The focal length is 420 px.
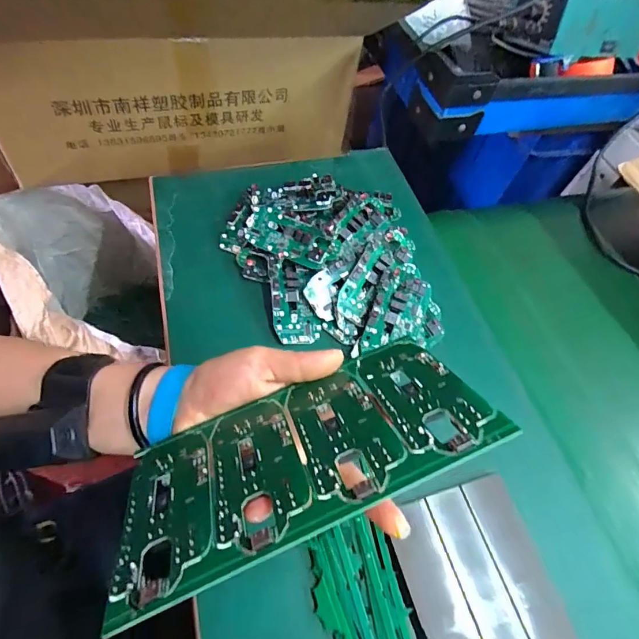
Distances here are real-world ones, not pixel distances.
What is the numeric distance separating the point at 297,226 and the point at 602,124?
0.56m

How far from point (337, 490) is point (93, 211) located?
0.68m

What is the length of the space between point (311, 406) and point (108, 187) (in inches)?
21.34

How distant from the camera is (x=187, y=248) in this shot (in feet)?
1.41

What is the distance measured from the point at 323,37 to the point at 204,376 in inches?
19.25

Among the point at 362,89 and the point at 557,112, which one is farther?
the point at 362,89

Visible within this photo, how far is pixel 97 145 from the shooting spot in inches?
21.65

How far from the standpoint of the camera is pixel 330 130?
0.67 metres

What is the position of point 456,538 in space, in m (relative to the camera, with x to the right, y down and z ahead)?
(0.096, 0.154, 0.315)

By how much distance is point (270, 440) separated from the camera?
240 millimetres

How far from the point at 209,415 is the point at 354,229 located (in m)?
0.24

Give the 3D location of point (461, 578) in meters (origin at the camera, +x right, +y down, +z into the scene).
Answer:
(0.096, 0.175, 0.302)

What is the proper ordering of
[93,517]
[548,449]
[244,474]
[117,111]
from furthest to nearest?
1. [117,111]
2. [93,517]
3. [548,449]
4. [244,474]

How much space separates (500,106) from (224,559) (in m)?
0.58

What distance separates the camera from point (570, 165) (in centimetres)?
74.4

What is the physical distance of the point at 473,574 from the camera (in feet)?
1.00

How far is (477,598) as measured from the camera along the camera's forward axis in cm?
29.6

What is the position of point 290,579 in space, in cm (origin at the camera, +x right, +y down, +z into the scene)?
(-2.1, 17.6, 29.9)

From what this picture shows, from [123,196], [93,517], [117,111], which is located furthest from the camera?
[123,196]

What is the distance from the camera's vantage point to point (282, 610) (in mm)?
294

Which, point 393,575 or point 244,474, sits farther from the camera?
point 393,575

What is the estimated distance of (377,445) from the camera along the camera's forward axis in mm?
213

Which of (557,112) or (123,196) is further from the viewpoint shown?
(123,196)
